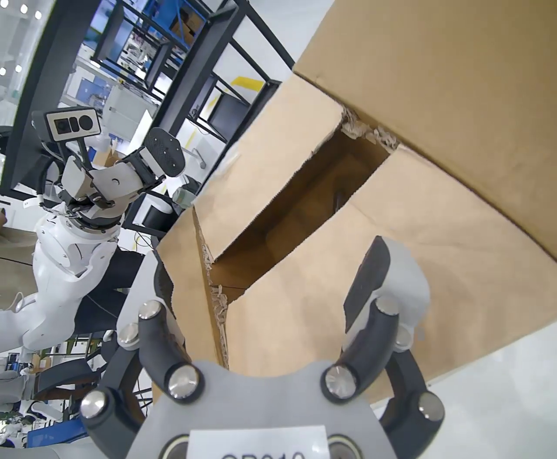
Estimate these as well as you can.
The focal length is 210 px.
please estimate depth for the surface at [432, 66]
About 12.9 centimetres.
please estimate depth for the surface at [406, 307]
About 7.1 centimetres.
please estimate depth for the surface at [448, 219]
About 11.2 centimetres.
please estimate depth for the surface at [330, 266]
About 15.5 centimetres.
